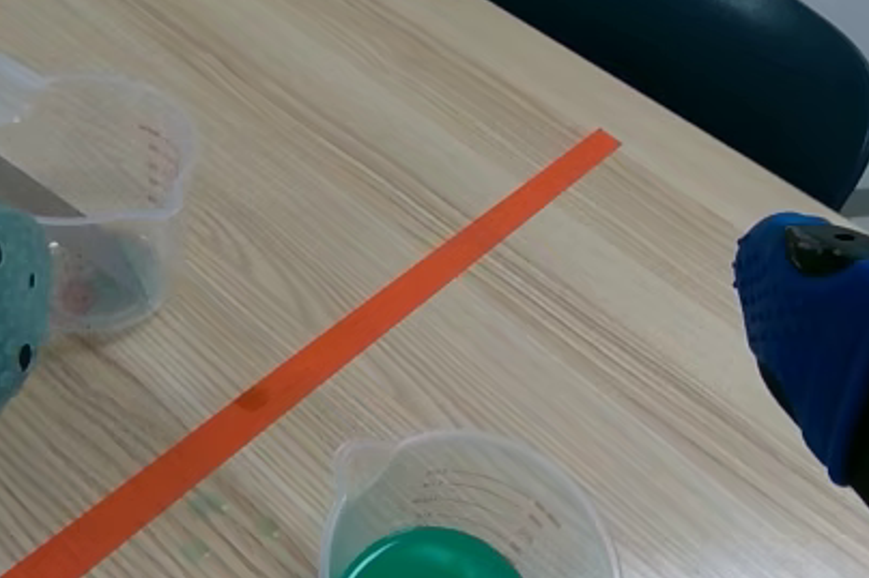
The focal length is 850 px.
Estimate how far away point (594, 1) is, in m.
0.667
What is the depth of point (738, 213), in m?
0.544
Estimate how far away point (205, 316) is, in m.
0.403
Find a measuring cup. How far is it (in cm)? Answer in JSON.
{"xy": [102, 140], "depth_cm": 39.0}
